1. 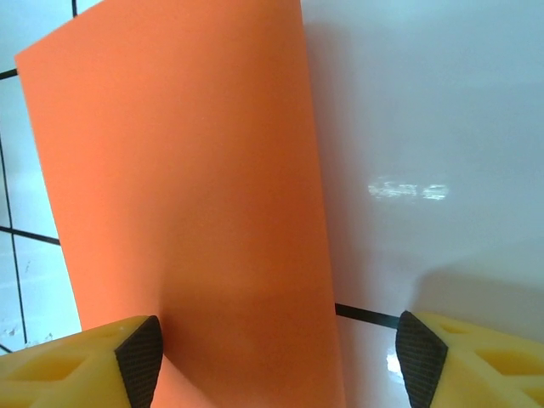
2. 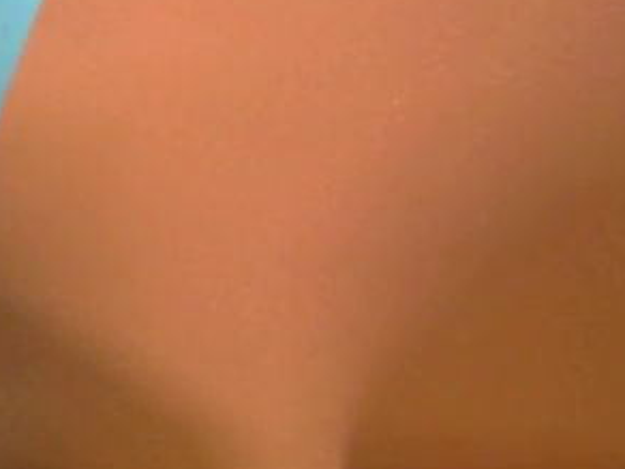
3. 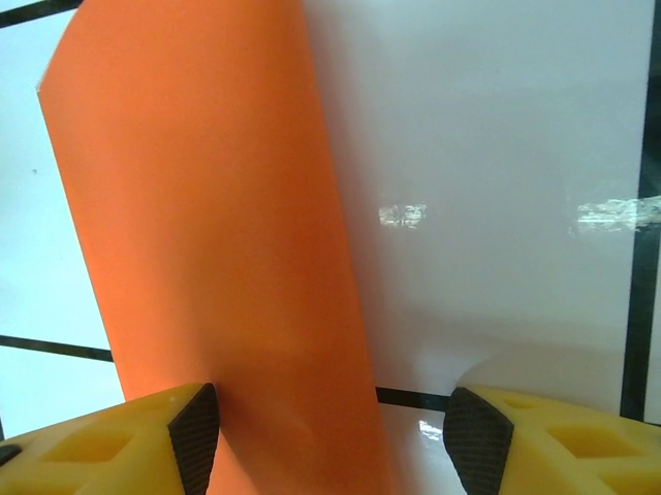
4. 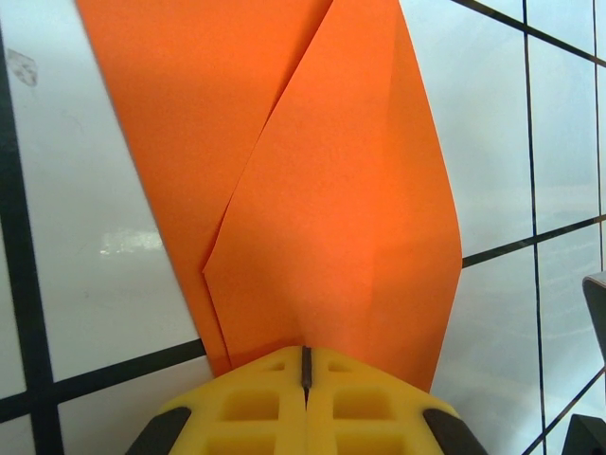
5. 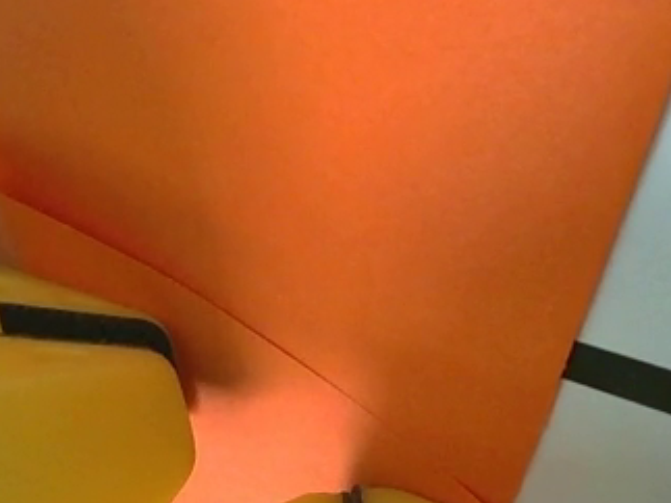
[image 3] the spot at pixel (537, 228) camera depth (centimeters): 7.6
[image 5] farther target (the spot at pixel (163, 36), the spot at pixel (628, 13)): spot at pixel (163, 36)
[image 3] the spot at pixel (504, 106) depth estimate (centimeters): 7.4
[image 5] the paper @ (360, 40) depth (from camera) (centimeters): 8.1
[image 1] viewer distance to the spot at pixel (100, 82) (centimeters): 9.5
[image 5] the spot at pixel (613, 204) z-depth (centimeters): 6.9
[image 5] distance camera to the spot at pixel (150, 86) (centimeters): 10.1
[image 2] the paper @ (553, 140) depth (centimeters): 7.7
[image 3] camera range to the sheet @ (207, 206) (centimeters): 8.6
